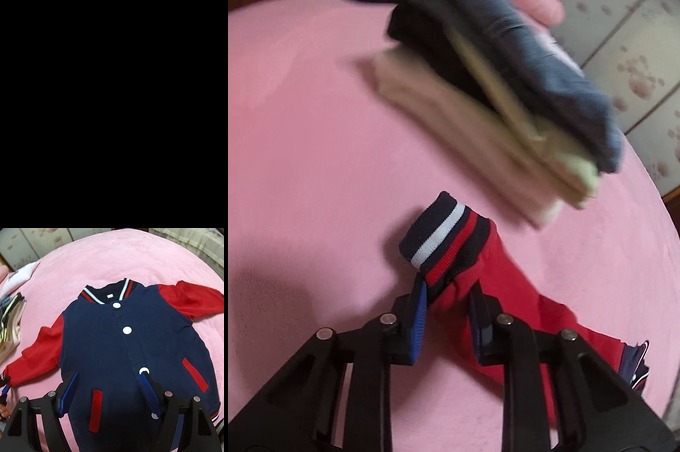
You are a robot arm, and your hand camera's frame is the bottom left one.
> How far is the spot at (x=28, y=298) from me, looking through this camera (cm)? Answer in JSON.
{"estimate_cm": 23.6}
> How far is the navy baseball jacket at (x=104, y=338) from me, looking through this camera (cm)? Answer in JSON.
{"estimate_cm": 17.0}
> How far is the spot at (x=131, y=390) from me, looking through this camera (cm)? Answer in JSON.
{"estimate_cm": 13.7}
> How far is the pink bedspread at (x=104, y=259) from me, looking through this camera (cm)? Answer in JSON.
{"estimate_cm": 26.8}
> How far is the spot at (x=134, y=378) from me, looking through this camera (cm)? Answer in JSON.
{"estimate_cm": 14.2}
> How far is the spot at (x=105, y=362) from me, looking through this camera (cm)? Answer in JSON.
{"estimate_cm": 15.7}
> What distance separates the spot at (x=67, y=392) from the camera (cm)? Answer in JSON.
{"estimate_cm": 7.2}
